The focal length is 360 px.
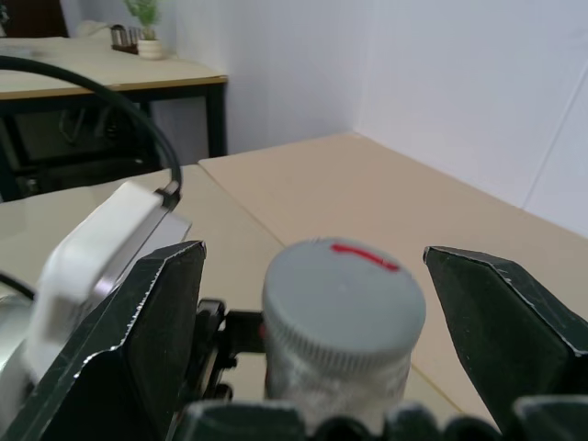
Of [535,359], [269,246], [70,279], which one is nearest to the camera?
[535,359]

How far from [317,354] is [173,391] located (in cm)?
3.2

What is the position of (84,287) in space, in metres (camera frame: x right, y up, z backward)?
(-0.050, -0.016, -0.087)

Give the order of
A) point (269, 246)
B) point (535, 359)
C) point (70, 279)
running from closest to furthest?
point (535, 359) < point (70, 279) < point (269, 246)

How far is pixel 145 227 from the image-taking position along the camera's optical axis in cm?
11.0

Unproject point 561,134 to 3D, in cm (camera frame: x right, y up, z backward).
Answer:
(40.8, 12.8, -53.7)

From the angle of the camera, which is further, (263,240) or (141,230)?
(263,240)

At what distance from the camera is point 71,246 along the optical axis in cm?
9.2

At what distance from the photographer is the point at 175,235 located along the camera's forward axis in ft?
0.384

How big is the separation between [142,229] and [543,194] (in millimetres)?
656

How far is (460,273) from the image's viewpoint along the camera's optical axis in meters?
0.085

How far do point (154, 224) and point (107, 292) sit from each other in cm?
2.8

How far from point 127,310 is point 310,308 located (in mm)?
42

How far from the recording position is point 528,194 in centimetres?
59.6

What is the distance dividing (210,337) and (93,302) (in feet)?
0.220

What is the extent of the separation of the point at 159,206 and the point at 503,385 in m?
0.103

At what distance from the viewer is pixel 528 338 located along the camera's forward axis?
6.4 cm

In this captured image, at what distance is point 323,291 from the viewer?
0.093 meters

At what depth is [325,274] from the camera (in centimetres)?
9.9

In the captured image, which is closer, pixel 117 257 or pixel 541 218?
pixel 117 257

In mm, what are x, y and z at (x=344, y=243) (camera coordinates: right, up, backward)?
(17, -7, -111)

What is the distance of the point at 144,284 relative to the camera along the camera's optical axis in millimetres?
69
